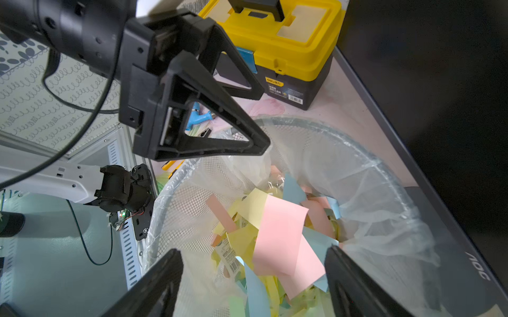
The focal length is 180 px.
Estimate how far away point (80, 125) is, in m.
0.587
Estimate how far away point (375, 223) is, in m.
0.163
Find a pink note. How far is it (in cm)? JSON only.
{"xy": [214, 204], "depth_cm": 25.1}
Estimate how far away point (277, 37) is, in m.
0.372
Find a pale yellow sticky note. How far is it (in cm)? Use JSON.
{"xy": [251, 209], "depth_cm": 28.0}
